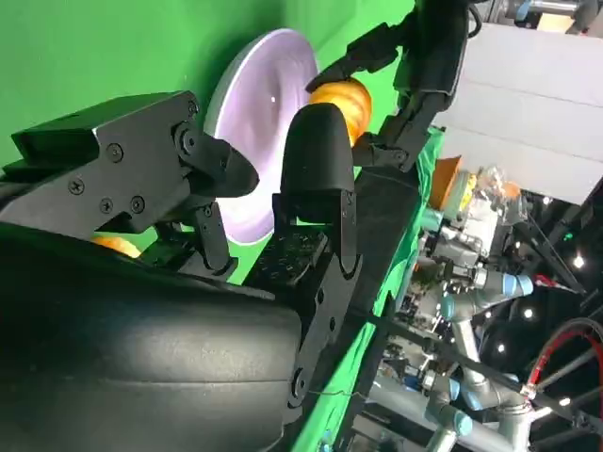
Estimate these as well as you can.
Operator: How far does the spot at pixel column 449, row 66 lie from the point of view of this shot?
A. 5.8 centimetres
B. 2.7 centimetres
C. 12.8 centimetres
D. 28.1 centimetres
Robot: D. 28.1 centimetres
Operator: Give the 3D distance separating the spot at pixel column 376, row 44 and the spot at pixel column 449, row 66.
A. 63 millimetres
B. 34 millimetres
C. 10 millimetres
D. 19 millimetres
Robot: A. 63 millimetres
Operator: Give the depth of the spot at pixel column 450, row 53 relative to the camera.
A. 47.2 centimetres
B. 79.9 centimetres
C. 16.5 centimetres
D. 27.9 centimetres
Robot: D. 27.9 centimetres
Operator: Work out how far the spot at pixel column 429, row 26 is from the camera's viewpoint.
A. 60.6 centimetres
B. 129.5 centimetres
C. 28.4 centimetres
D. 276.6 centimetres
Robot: C. 28.4 centimetres
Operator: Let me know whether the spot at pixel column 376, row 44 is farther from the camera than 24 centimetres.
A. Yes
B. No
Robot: A. Yes
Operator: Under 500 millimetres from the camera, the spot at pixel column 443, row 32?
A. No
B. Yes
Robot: B. Yes
